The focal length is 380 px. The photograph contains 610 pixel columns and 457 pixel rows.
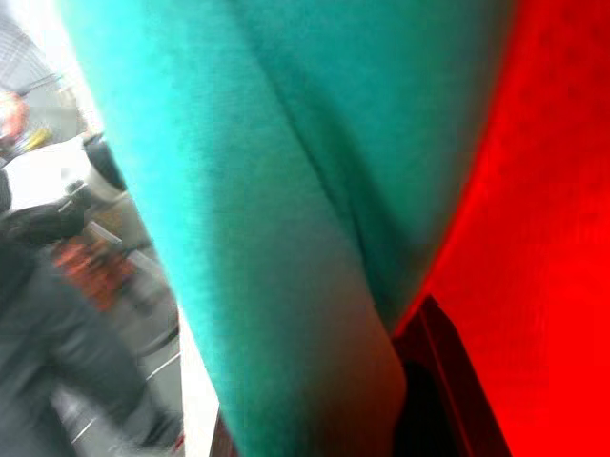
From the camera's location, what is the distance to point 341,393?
6.2cm

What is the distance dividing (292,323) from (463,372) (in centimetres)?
3.1

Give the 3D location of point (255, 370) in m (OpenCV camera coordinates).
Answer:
(-0.007, 0.024, 0.062)

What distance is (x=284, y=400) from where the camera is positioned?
0.062 meters

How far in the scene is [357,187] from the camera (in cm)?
6.2

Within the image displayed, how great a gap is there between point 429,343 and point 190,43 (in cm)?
6.6

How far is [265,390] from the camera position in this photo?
6.2 centimetres

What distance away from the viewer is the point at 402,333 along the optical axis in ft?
0.233

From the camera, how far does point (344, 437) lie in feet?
0.202

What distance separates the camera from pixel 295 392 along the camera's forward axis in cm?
6.1

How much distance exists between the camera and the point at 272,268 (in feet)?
0.202

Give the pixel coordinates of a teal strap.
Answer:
[277, 219]

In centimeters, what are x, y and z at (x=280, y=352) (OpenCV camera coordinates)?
(-0.3, 2.0, 6.1)

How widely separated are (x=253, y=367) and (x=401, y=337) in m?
0.029

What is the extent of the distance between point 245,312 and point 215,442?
0.028m
